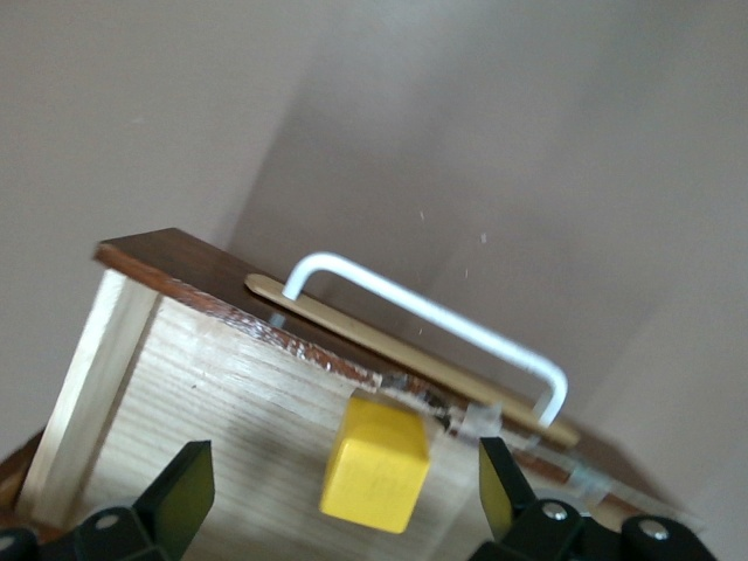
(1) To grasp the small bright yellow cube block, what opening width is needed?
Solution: 0.049 m
